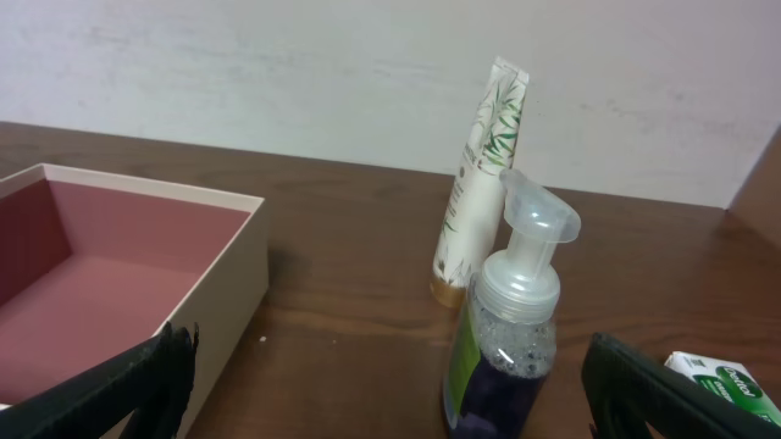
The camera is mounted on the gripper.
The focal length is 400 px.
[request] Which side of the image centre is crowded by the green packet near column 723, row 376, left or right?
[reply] Right.
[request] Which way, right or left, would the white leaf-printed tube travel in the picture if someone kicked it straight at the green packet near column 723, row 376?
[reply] Right.
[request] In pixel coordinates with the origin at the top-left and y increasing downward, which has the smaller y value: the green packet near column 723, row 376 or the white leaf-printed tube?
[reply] The white leaf-printed tube.
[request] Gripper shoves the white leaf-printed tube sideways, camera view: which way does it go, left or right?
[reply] Right.
